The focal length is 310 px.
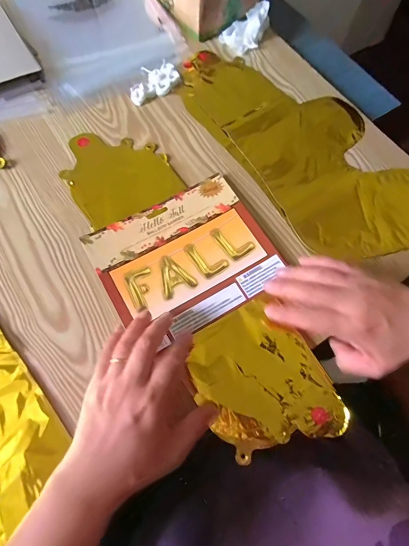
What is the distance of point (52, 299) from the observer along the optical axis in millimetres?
344

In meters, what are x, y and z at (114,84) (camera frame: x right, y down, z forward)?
(-0.134, -0.279, 0.466)

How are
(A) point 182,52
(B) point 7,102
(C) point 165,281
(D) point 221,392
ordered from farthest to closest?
1. (A) point 182,52
2. (B) point 7,102
3. (C) point 165,281
4. (D) point 221,392

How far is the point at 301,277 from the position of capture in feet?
1.03

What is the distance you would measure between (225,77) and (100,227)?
31.3 cm

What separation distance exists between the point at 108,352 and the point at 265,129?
37.5 cm

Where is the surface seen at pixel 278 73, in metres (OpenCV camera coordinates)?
(0.116, -0.313, 0.493)

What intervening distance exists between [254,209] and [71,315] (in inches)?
9.79

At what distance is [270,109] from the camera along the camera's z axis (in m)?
0.47

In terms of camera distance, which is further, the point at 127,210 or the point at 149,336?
the point at 127,210

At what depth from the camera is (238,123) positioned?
1.510 feet

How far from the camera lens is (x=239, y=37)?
0.51 m

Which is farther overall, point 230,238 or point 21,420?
point 230,238

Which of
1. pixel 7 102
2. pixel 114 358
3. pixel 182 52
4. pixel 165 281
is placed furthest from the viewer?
pixel 182 52

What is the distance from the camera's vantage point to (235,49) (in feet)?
1.66

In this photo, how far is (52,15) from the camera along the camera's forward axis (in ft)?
1.67

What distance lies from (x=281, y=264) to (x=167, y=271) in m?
0.13

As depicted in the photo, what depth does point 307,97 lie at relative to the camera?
0.47 metres

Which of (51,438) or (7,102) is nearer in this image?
(51,438)

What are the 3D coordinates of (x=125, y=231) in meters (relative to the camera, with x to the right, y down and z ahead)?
(-0.095, -0.050, 0.377)

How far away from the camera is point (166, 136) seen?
43.6 centimetres

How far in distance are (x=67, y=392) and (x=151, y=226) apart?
20.2 cm

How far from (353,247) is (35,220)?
15.46 inches
